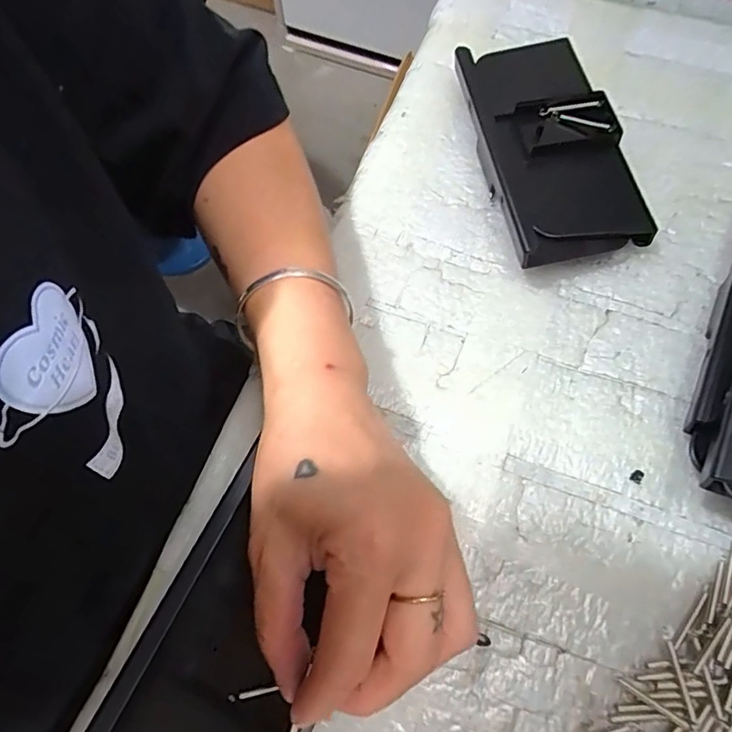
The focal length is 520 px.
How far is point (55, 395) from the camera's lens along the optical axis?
175mm

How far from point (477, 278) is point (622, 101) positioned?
0.607 ft

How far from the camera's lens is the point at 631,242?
31.4 centimetres

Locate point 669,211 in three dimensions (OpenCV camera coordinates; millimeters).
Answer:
(192, -98, 330)

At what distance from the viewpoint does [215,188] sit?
264 millimetres

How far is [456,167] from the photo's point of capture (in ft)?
1.133

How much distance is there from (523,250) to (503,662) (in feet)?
0.678

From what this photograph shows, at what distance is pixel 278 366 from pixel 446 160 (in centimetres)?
20.9

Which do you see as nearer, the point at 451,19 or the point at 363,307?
the point at 363,307

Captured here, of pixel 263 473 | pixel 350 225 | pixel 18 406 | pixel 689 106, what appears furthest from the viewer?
pixel 689 106

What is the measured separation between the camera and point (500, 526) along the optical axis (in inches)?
10.12

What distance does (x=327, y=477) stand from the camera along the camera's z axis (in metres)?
0.182

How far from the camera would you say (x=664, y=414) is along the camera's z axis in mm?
278

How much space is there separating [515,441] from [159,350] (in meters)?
0.196

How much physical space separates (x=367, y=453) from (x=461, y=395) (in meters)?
0.108

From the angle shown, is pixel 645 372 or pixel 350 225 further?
pixel 350 225

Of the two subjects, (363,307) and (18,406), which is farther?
(363,307)

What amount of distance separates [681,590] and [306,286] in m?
0.226

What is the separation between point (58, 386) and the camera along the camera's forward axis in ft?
0.577

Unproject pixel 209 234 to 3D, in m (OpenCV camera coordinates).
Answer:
(-0.083, -0.069, 0.275)

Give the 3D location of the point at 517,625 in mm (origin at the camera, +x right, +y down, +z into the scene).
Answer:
(70, 120, 241)

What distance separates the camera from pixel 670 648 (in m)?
0.234

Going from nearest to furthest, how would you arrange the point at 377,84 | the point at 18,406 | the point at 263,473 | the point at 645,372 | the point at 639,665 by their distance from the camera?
the point at 18,406, the point at 263,473, the point at 639,665, the point at 645,372, the point at 377,84
